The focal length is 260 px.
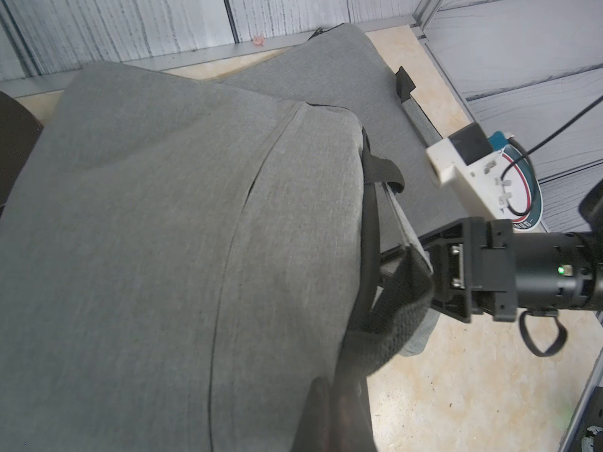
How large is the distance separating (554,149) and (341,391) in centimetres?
63.3

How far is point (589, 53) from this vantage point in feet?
1.27

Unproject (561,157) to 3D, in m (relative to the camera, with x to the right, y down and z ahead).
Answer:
(0.496, -0.122, 0.456)

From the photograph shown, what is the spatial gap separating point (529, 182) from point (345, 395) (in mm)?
583

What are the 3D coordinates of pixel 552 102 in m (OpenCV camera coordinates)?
(0.457, -0.211, 0.439)

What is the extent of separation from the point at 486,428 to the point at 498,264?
0.30 metres

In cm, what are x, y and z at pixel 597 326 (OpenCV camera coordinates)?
(56.0, 17.7, 43.3)

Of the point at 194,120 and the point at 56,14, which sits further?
the point at 56,14

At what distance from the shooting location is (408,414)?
0.29 m

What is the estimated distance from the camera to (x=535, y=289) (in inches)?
6.37

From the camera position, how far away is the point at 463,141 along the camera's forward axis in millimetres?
203

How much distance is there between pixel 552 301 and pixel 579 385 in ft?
1.37

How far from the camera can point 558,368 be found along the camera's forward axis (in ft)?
1.24

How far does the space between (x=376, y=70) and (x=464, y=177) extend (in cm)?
27.2

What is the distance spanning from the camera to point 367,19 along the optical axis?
498mm

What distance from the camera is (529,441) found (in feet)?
1.07

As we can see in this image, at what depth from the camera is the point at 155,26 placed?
1.078ft

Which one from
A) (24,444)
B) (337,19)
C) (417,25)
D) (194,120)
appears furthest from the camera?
(417,25)

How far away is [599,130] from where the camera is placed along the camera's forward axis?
40.5 centimetres

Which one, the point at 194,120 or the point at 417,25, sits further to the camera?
the point at 417,25

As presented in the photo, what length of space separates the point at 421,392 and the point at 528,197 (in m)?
0.40

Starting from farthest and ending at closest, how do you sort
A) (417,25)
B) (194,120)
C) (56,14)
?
(417,25)
(56,14)
(194,120)

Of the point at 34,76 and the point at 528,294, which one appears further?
the point at 34,76
